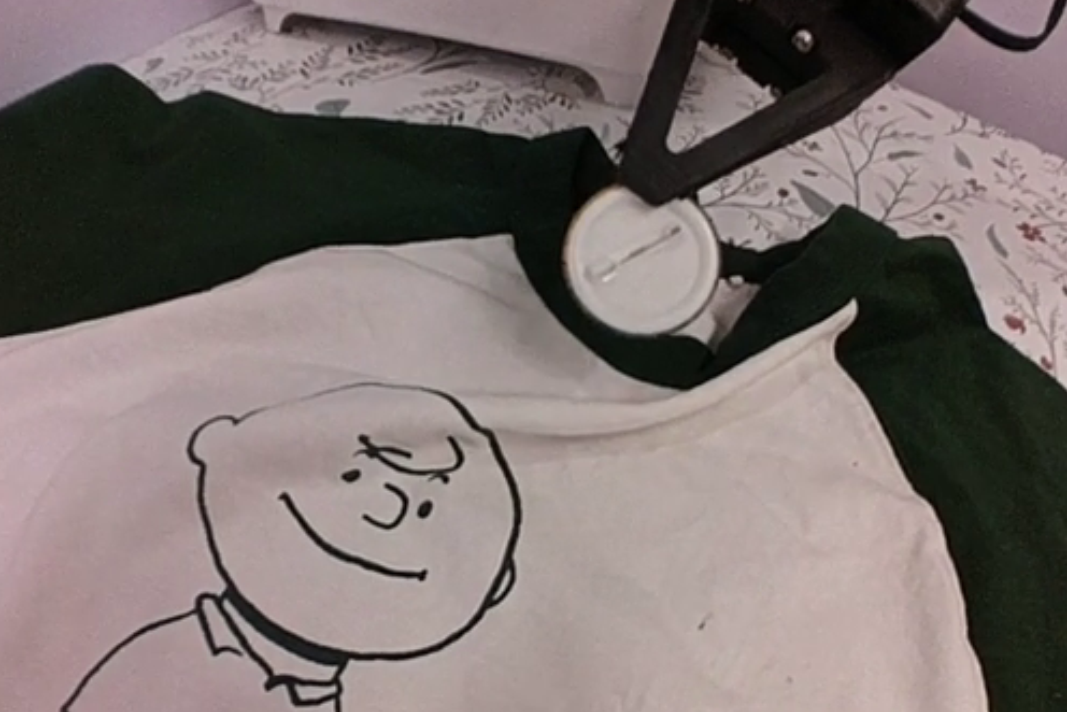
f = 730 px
Point to the white chest fabric, then give the depth in inches. It may not be in the frame, in which case answer "not visible".
(667, 575), 7.5 inches
Does the photo show a brooch? Write 1 for yes and 0 for no.
1
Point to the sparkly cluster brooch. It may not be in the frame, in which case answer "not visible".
not visible
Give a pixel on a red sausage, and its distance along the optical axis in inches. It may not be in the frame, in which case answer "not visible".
not visible
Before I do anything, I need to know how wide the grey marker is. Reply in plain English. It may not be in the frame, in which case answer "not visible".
not visible
Find a dark collar. Give the pixel, then the depth in inches. It may not be in the frame, in which case answer "not visible".
(797, 282), 9.6 inches
